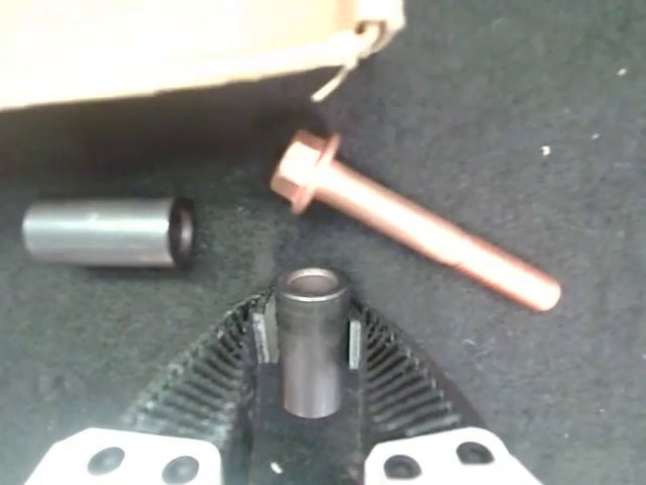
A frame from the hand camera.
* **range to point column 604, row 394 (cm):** 13.3
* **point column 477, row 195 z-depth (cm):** 12.0
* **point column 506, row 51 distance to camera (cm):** 11.0
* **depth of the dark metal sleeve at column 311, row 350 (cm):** 11.6
